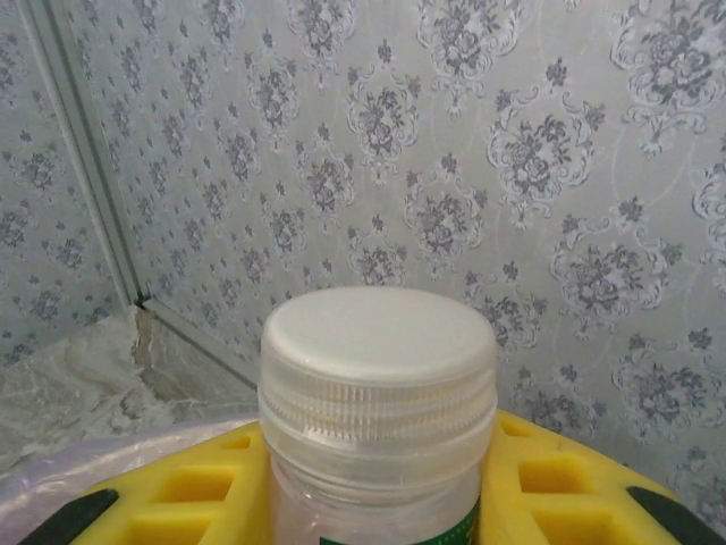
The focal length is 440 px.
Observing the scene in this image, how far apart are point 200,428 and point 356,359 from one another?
130 millimetres

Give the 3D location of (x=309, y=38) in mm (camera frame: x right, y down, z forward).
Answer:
(-42, -178, 333)

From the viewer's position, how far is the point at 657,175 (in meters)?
0.234

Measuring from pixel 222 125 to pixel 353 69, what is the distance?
18.0cm

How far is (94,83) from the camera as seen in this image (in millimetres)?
565

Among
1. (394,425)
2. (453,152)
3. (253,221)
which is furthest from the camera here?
(253,221)

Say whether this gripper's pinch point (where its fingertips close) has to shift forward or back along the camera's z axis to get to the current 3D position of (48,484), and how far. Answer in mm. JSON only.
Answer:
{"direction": "forward", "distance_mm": 54}

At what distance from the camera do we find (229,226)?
0.512m

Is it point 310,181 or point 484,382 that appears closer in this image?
point 484,382

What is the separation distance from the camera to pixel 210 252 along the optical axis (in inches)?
22.33

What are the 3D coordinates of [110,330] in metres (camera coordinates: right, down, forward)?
(-0.380, 0.087, 0.659)

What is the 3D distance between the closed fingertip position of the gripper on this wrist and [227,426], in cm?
9.7

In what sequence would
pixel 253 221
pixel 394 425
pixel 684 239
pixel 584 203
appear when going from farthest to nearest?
1. pixel 253 221
2. pixel 584 203
3. pixel 684 239
4. pixel 394 425

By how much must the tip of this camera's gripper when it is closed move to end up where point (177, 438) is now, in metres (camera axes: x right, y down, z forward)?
(-0.071, 0.027, 0.072)

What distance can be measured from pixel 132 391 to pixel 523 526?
2.007ft

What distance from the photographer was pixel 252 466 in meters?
0.070

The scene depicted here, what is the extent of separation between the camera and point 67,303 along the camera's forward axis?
685 mm

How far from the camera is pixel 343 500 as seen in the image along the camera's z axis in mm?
64

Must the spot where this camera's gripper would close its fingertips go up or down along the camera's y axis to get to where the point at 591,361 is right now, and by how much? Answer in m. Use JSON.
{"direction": "down", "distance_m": 0.026}

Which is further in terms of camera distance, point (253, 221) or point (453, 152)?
point (253, 221)

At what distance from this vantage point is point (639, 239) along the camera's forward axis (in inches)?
9.96

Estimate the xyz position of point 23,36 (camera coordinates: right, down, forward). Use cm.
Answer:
(-41.3, -28.6, 53.3)

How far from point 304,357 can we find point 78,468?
0.454ft

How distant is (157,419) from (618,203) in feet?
1.731

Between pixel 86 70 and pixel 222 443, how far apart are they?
0.654 m

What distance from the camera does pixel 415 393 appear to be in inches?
2.41

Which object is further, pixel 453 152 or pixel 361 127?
pixel 361 127
